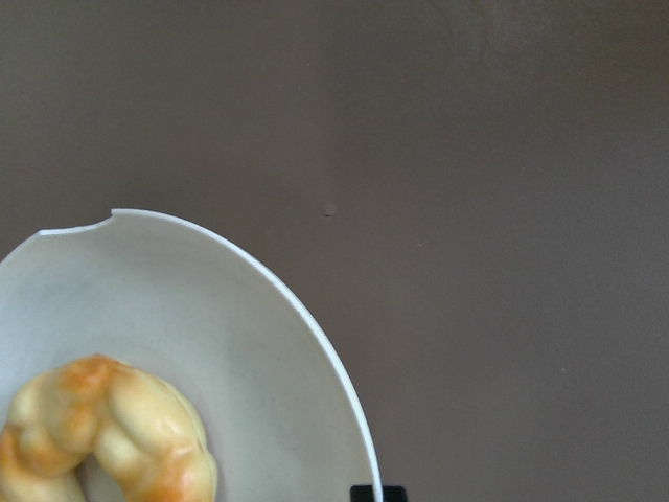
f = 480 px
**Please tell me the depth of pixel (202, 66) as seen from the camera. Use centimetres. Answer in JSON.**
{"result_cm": 25.0}

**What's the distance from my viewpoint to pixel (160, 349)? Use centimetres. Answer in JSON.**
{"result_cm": 20.4}

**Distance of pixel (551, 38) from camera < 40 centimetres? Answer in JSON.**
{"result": true}

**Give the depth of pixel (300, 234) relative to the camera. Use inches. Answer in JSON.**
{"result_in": 9.0}

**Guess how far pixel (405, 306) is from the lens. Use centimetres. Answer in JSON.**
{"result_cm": 21.2}

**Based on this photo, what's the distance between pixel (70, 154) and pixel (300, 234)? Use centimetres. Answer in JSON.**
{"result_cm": 14.8}

